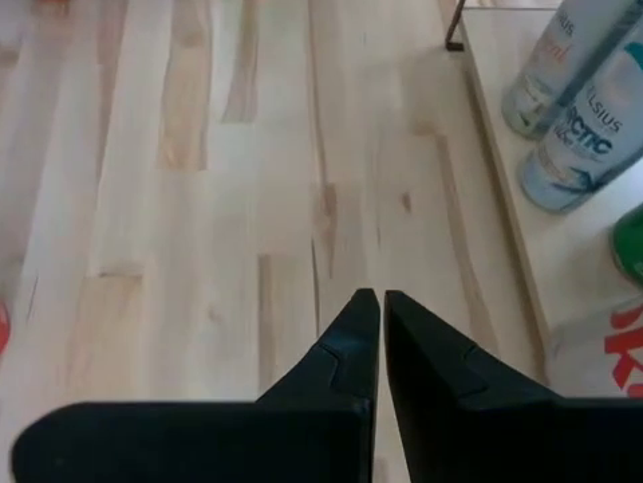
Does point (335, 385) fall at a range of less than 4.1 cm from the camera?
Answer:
No.
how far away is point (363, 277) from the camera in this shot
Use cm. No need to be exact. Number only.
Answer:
35
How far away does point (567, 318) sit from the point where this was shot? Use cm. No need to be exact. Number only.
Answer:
30
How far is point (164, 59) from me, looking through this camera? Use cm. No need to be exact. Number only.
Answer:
43
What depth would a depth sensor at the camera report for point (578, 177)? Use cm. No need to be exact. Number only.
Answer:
28
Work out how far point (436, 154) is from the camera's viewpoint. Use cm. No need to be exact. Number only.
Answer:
40
